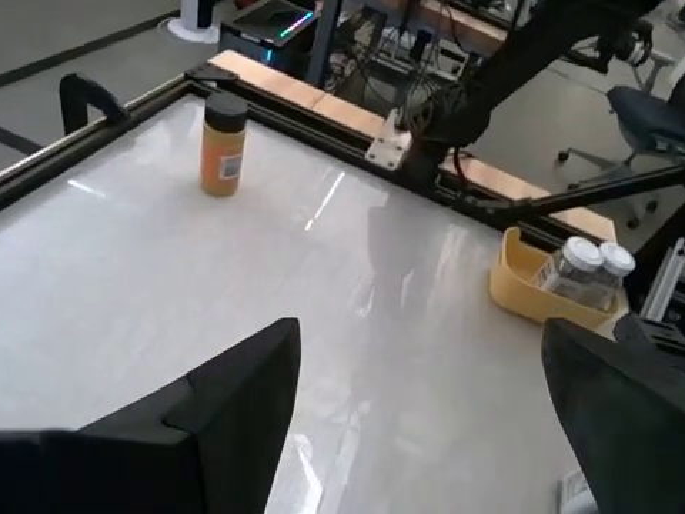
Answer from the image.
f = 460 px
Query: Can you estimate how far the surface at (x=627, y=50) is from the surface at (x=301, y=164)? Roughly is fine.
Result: 51 inches.
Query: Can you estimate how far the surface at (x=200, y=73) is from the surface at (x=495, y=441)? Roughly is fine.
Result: 26 inches.
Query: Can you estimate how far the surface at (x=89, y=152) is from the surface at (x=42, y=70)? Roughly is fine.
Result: 82 inches.
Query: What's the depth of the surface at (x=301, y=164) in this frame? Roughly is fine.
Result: 26 inches.
